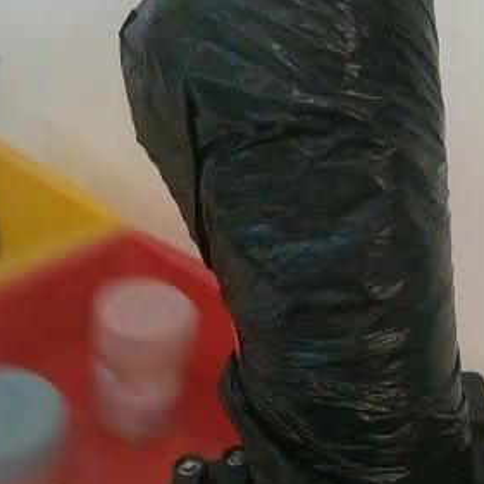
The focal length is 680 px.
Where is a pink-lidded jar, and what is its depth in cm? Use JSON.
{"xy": [143, 331], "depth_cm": 33.2}
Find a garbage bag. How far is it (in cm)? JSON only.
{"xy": [281, 78], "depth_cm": 10.0}
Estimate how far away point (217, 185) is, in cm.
10.9
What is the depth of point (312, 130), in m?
0.102
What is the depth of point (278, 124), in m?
0.102
